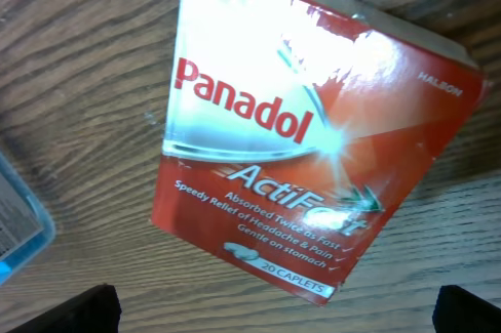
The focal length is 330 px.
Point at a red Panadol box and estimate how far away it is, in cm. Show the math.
Pixel: (326, 96)
Edges: (173, 71), (413, 187)
Span in pixels = sqrt((413 - 173)**2 + (187 - 71)**2) = 267 px
Real span ~ 6.6 cm
Depth = focal length * real span / span in pixels = 330 * 6.6 / 267 = 8.2 cm
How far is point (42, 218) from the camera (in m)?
0.19
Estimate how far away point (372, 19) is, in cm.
7.3
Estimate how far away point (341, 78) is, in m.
0.07
